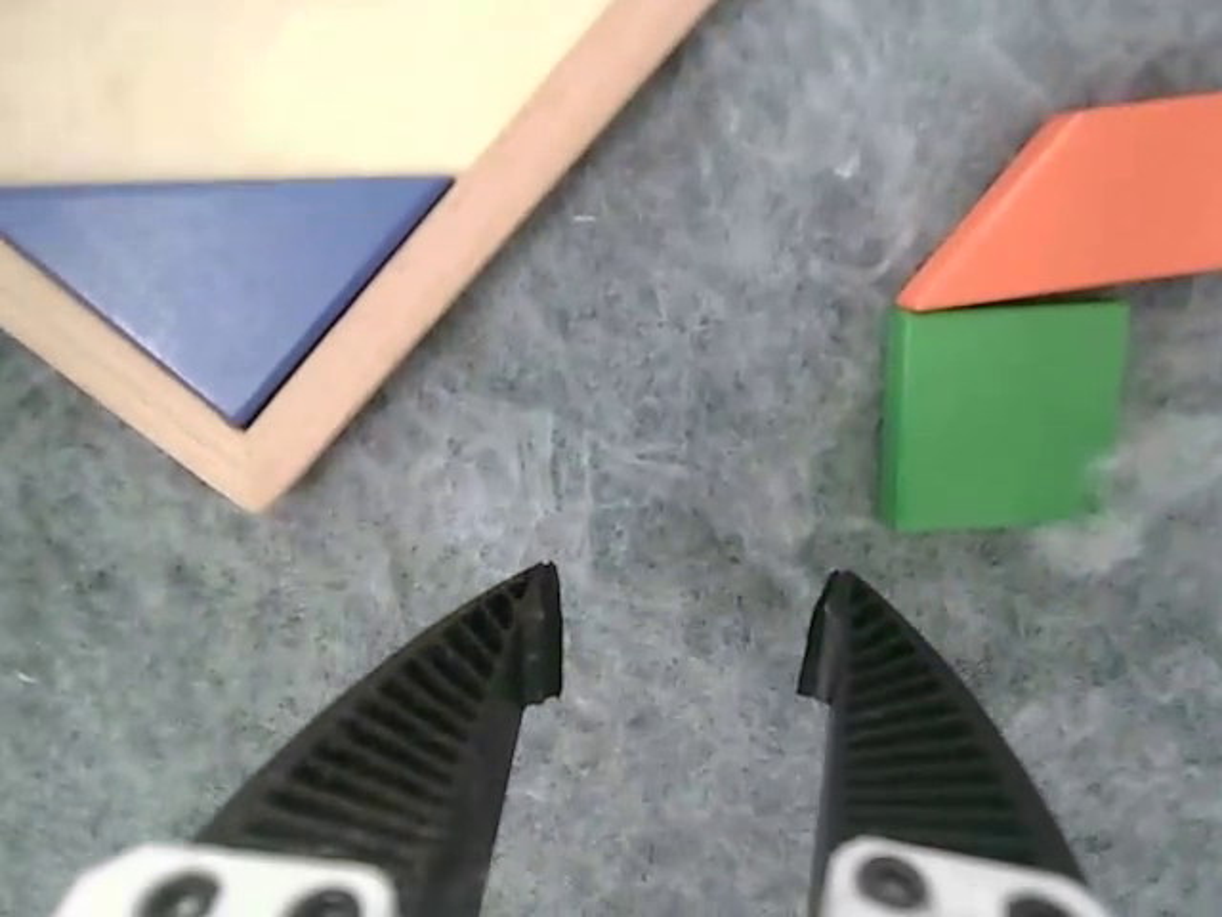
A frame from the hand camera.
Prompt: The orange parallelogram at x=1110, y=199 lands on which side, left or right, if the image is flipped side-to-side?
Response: Left.

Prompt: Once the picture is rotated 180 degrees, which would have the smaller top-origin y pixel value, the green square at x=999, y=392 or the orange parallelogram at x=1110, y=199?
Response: The green square.

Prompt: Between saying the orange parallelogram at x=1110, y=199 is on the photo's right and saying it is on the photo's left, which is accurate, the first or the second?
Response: The first.

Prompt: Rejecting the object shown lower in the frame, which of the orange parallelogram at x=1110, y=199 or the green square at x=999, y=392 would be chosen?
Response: The orange parallelogram.

